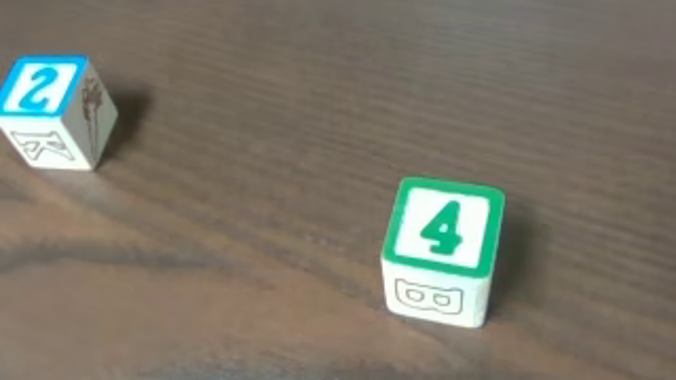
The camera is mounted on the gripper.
(1) Taking depth into account, what's the distance between the spot at pixel 186,142 and the spot at pixel 20,370? Roughly is fine.
Solution: approx 10cm
(2) What's the spatial distance between the spot at pixel 402,102 and the spot at pixel 279,125? Roughly is fine.
Solution: 5cm or so.
(3) Of the two, the spot at pixel 186,142 and the spot at pixel 1,315, which one is farther back?
Solution: The spot at pixel 186,142, it's more distant.
(4) Looking at this photo, is the spot at pixel 279,125 farther from the camera than the spot at pixel 20,370?
Solution: Yes.
